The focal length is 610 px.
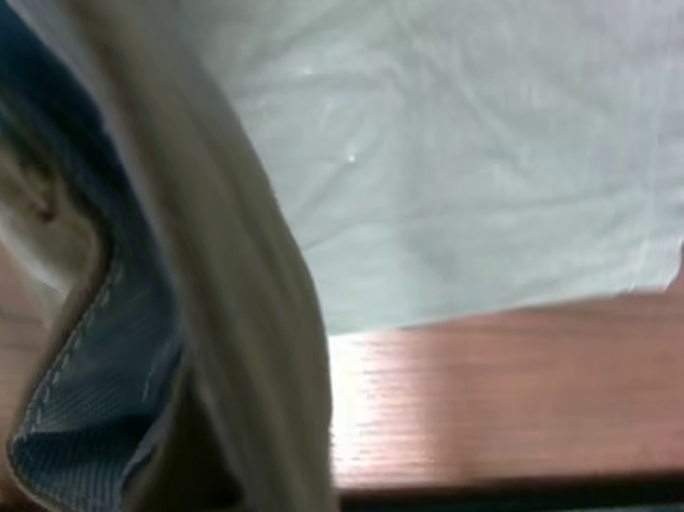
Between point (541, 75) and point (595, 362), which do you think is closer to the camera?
point (541, 75)

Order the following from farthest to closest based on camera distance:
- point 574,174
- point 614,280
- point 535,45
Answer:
point 614,280 > point 574,174 > point 535,45

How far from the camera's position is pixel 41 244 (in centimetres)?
26.9

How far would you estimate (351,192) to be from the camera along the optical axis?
293 mm

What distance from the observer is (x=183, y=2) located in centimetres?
24.6

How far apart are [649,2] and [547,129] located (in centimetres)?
6.4

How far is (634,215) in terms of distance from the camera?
32.4 centimetres

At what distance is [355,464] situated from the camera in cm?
36.2

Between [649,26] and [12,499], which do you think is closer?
[649,26]

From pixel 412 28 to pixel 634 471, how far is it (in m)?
0.300

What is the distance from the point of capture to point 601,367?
1.182 feet

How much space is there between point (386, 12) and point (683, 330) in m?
0.238

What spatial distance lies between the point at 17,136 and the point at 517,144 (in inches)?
8.96

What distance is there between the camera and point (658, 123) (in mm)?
307

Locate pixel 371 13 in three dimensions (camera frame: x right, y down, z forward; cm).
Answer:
(1.1, -10.3, 26.3)

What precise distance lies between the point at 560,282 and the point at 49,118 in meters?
0.263

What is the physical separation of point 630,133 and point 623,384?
0.478 feet

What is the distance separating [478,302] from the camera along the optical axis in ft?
1.081

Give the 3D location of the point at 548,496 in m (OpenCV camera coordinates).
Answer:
(0.122, 0.145, 0.386)

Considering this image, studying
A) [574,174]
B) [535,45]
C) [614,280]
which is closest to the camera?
[535,45]

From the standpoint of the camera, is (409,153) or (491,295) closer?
(409,153)

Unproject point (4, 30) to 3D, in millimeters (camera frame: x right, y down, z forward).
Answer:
(-142, -95, 235)

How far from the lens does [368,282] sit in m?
0.314
